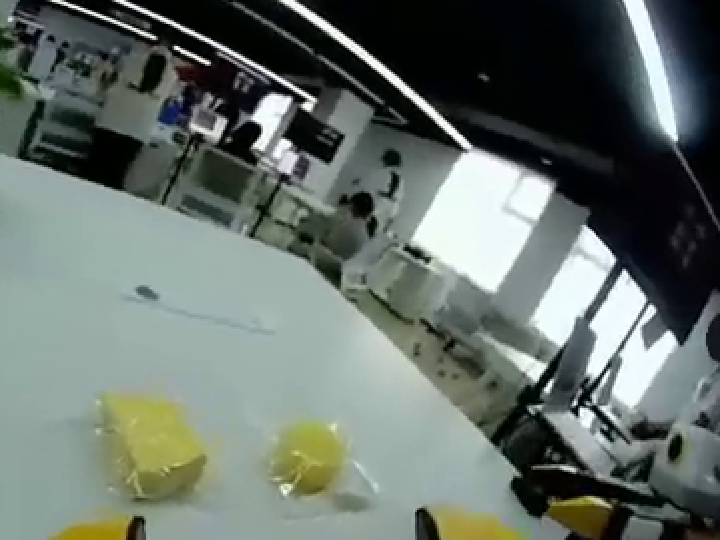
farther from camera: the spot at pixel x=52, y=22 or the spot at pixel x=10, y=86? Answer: The spot at pixel x=52, y=22.
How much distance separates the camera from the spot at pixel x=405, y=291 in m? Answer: 5.179 meters.
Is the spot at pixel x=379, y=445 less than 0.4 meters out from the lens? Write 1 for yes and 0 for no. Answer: 0
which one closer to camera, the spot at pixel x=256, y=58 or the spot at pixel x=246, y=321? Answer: The spot at pixel x=246, y=321.
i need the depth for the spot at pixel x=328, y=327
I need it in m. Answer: 0.952 meters.
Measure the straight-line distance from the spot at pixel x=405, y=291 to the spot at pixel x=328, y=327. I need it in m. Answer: 4.276 meters.
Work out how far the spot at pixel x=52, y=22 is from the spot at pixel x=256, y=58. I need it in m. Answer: 3.280 meters.
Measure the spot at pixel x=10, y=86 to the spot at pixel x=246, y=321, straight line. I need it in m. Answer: 0.586 meters.
